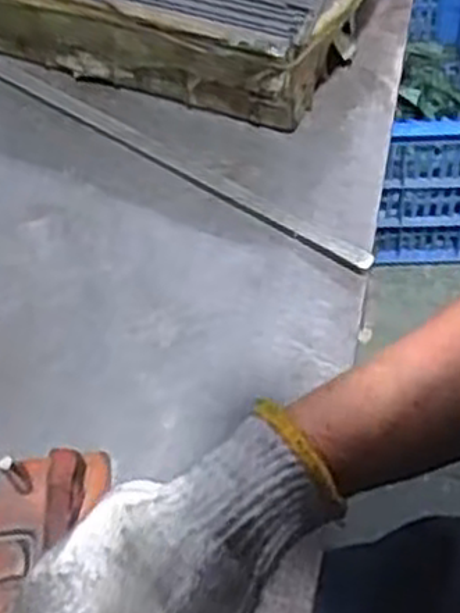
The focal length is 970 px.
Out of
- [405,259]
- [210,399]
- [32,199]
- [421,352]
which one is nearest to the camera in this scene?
[421,352]

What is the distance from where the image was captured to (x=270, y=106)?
1.751 ft

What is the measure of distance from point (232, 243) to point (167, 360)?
0.073 metres

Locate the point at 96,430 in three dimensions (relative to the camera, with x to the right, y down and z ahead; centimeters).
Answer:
(-6.4, 5.9, 49.0)

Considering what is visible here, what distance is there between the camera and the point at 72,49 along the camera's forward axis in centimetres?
56.5

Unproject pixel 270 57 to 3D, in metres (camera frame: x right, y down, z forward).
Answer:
(0.020, -0.128, 0.489)

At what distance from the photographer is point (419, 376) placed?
1.197 ft

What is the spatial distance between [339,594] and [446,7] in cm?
103.4

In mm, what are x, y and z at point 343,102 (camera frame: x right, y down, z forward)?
(67, -120, 560)

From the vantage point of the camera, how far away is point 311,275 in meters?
0.511

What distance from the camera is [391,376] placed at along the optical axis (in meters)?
0.365

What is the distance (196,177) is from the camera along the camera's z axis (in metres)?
0.542

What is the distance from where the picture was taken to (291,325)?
499 millimetres

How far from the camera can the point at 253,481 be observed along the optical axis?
34.9cm

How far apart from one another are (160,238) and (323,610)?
0.748 feet

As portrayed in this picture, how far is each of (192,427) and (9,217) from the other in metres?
0.161

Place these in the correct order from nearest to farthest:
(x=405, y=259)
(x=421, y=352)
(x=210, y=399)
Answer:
(x=421, y=352), (x=210, y=399), (x=405, y=259)

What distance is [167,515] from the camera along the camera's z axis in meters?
0.344

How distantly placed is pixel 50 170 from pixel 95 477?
18.5 centimetres

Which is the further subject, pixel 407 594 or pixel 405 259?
pixel 405 259

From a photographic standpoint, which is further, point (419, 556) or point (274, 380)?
point (419, 556)

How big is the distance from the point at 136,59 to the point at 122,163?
60 mm

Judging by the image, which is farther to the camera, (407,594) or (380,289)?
(380,289)
